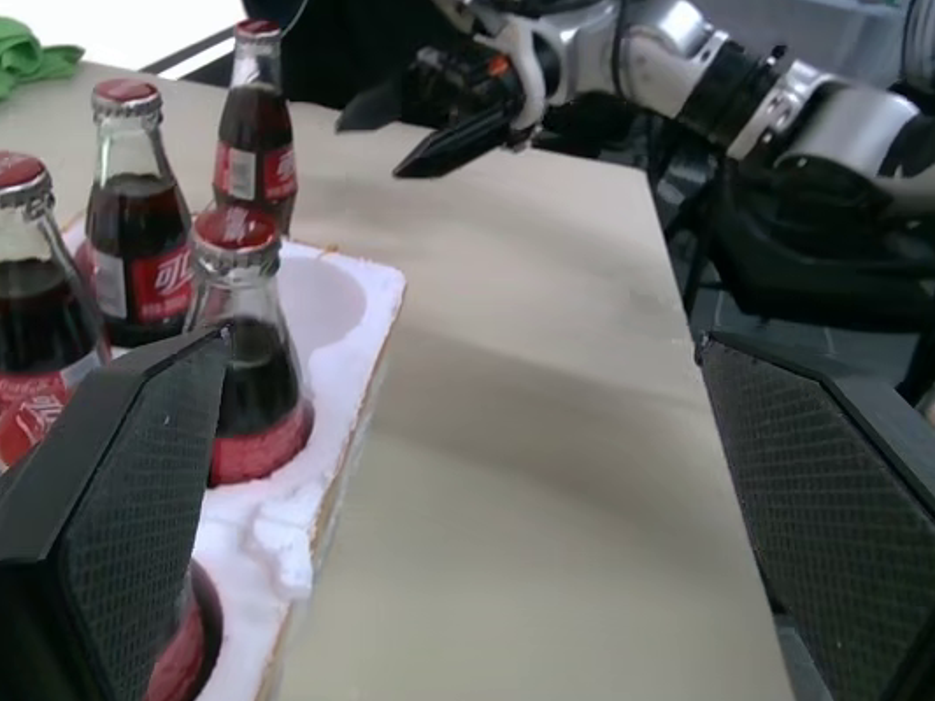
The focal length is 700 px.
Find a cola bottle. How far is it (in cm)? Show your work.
Location: (255, 158)
Endpoints: (220, 128), (292, 128)
Size in pixels = 292 − 220 = 72 px
Real size ≈ 4.4 cm
Depth = focal length × real size ÷ size in pixels = 700 × 4.4 ÷ 72 = 42.8 cm
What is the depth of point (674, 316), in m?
0.54
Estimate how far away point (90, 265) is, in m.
0.32
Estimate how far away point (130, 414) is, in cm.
7.0
